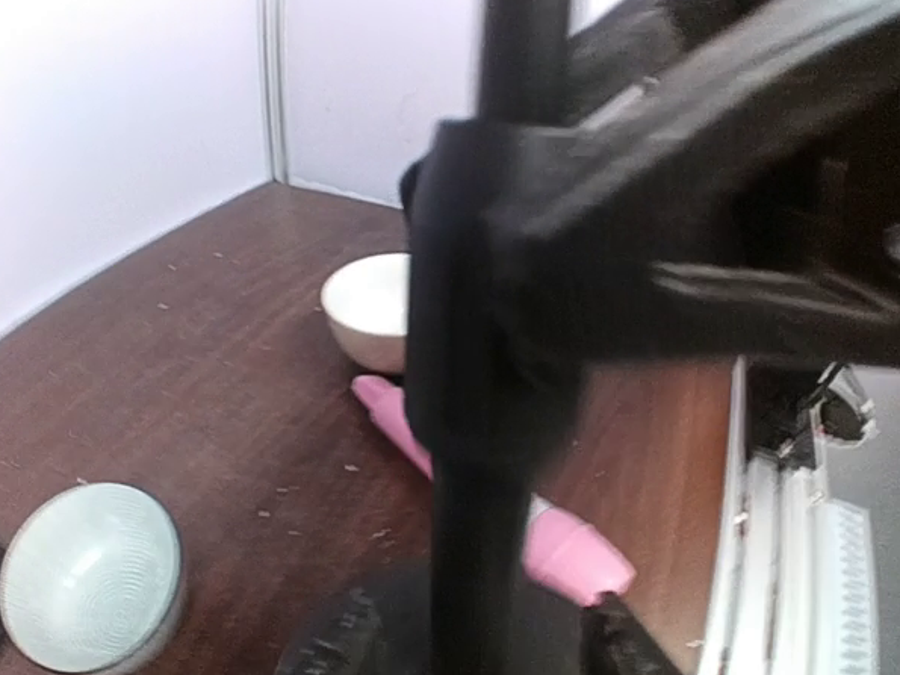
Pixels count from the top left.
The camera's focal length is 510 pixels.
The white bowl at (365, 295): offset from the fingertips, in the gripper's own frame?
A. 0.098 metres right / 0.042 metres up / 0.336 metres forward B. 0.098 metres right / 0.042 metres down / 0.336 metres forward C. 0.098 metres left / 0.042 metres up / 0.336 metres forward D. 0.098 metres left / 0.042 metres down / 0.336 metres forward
D
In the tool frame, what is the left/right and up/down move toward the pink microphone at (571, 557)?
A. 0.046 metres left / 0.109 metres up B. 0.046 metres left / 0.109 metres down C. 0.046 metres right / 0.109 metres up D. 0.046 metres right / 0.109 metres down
D
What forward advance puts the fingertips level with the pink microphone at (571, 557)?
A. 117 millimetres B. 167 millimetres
A
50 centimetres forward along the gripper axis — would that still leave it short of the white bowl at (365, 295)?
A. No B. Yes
A
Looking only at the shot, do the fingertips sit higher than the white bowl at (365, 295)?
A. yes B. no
B
